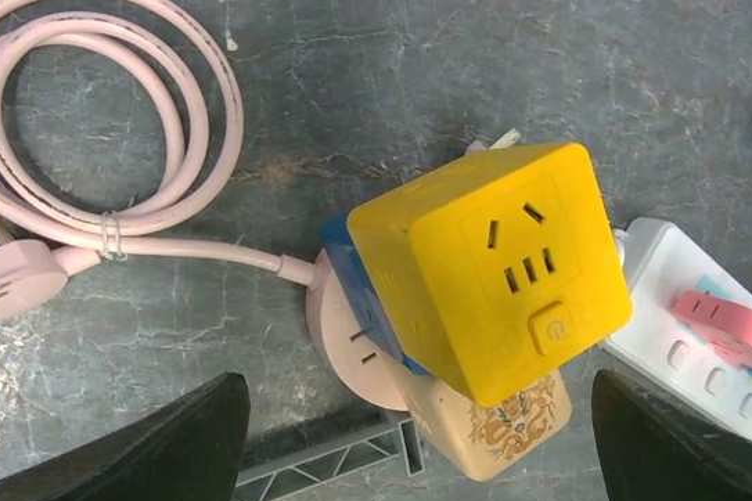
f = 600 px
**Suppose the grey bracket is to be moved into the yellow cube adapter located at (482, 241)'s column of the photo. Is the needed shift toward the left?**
No.

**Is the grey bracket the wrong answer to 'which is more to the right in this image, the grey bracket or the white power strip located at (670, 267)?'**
Yes.

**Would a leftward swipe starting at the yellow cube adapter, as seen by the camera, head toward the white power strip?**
No.

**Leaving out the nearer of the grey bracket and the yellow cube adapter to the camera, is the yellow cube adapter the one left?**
No.

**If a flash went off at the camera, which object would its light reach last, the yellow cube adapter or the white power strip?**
The white power strip.

